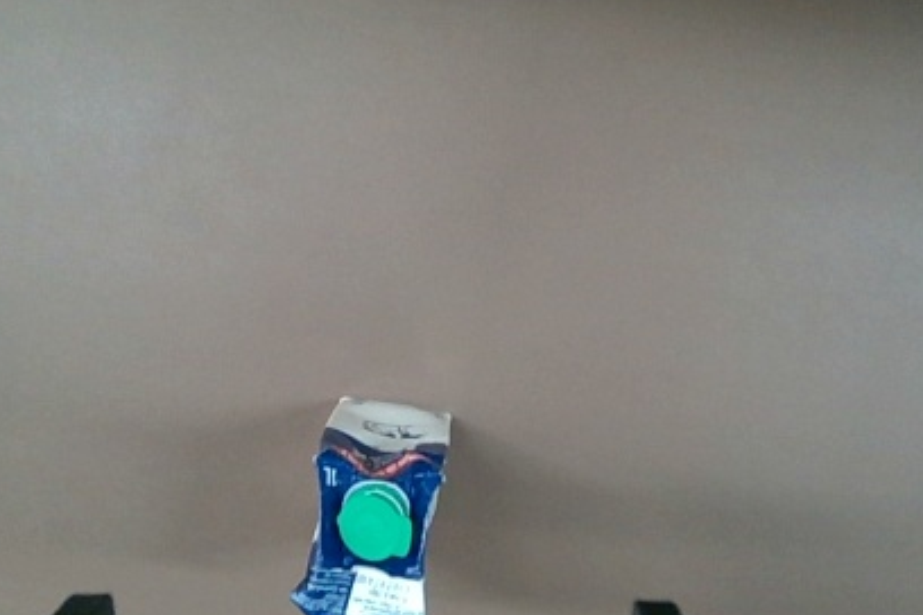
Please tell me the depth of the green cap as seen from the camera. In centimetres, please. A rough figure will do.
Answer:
40
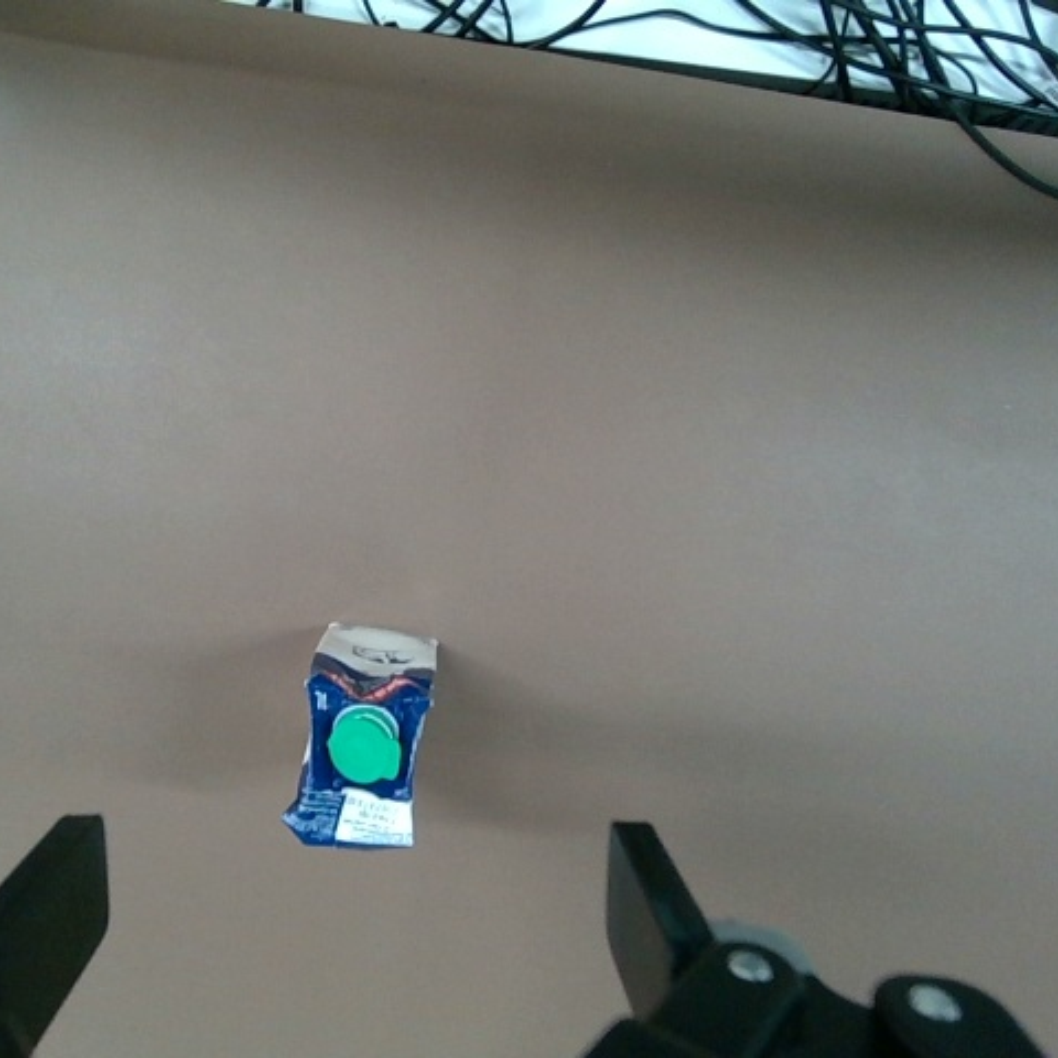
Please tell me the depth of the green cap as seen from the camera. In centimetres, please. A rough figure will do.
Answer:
40
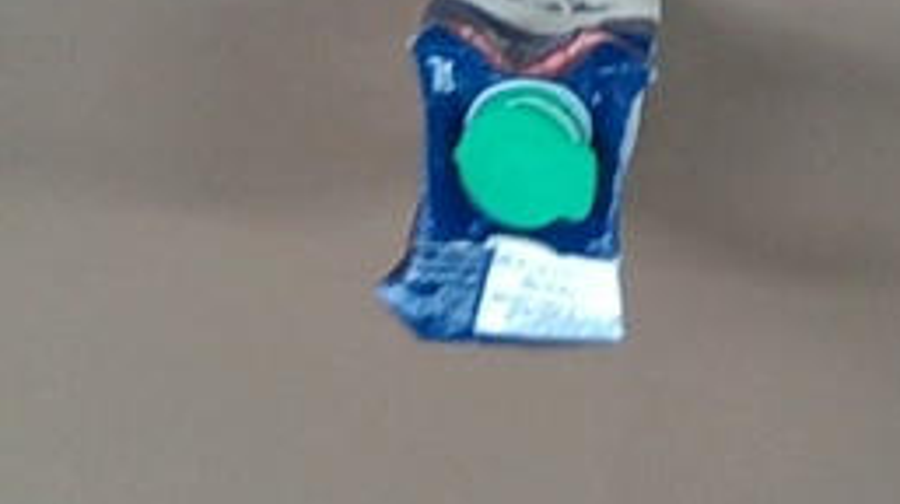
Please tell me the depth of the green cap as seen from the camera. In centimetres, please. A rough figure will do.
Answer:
34
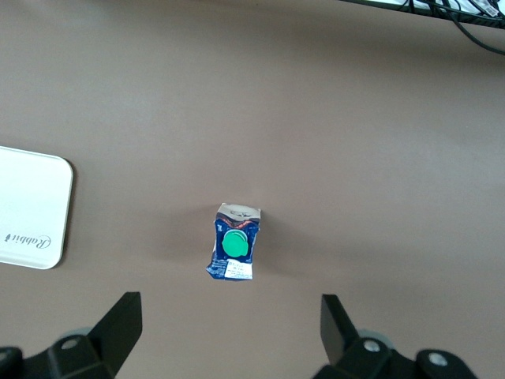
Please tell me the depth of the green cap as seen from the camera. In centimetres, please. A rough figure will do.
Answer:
40
